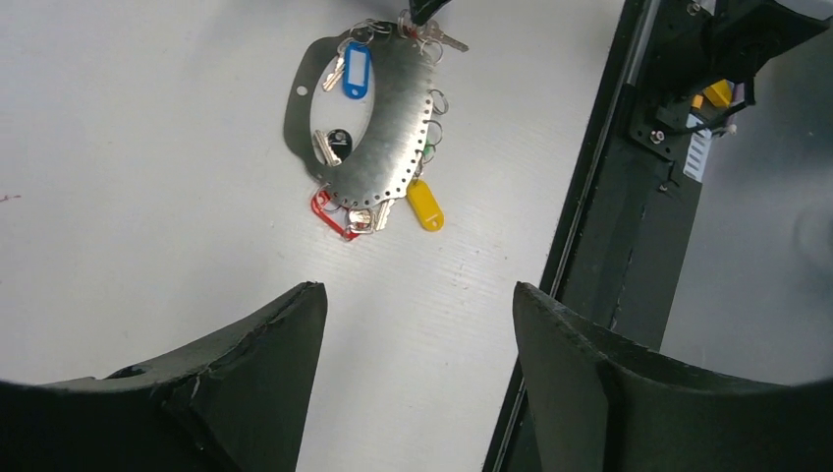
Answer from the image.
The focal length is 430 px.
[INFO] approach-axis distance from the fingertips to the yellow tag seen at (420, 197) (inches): 7.2
